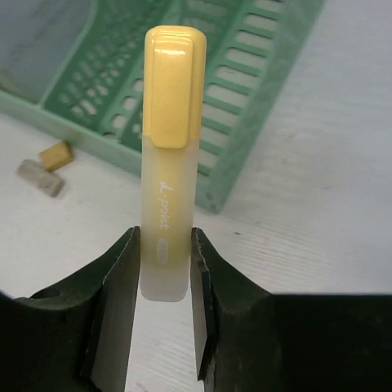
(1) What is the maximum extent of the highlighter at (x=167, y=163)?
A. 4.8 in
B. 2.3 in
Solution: A
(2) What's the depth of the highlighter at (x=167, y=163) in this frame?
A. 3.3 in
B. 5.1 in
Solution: B
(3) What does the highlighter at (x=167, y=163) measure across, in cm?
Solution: 2.3 cm
